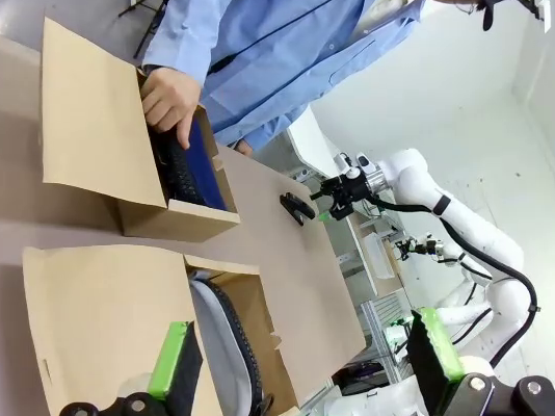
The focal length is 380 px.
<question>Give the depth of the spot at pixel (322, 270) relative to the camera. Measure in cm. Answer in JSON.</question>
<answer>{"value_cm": 110.0}</answer>
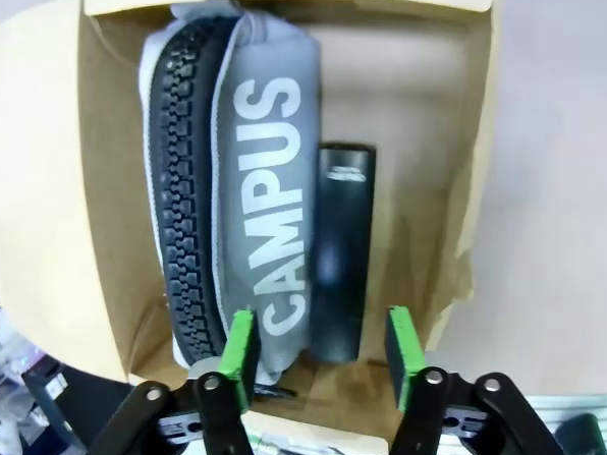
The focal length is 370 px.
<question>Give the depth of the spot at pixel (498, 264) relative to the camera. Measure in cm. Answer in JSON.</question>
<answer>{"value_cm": 21.8}</answer>
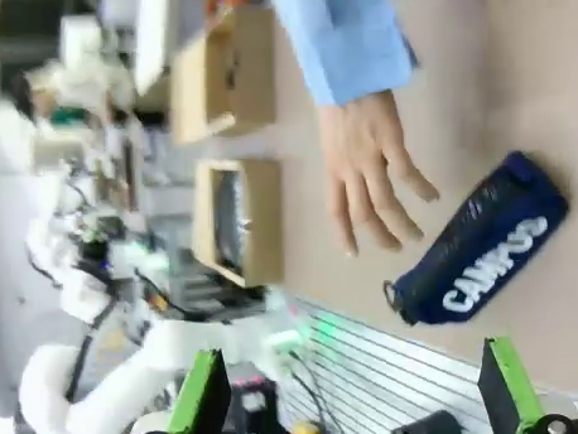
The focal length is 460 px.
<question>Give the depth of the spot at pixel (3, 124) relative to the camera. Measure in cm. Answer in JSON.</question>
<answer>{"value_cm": 541.3}</answer>
